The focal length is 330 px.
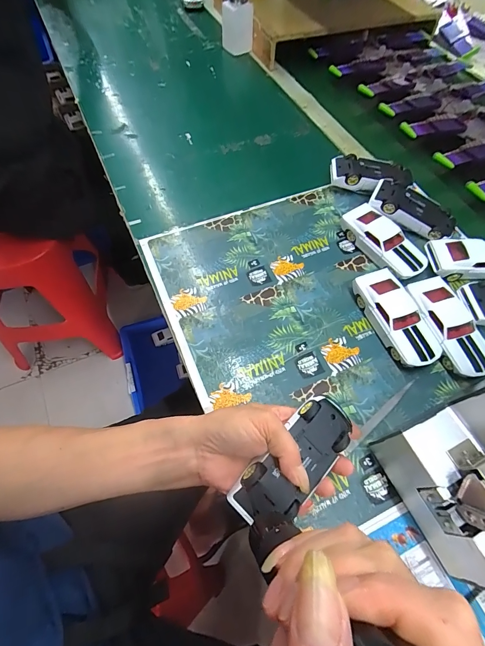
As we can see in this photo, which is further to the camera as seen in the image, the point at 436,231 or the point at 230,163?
the point at 230,163

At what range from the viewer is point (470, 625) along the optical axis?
0.110m

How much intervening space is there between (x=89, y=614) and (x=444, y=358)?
0.488 m

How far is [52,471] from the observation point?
0.293 m

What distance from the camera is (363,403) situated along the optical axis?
0.366 m

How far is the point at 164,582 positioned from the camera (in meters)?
0.466

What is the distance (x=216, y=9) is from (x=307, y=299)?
84.1 cm

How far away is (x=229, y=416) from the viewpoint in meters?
0.282

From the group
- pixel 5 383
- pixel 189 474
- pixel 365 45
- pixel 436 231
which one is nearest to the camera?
pixel 189 474

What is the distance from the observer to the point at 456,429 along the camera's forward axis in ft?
0.904

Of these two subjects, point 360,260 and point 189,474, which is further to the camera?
point 360,260

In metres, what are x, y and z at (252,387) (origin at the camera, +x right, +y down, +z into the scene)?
(0.012, 0.074, 0.371)

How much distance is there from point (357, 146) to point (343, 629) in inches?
24.73

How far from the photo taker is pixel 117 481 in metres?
0.285

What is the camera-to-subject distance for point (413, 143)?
62.8 cm

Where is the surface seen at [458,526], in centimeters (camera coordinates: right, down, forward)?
(16.7, 15.8, 25.2)

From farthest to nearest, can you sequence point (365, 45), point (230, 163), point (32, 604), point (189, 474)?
point (365, 45), point (230, 163), point (32, 604), point (189, 474)

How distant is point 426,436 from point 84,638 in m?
0.402

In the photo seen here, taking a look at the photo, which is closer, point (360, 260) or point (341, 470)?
point (341, 470)

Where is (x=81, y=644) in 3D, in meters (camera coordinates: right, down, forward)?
(-0.167, 0.332, 0.337)

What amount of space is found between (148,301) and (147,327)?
176 millimetres

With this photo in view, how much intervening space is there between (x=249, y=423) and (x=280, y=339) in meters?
0.151

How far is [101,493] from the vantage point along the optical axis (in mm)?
291
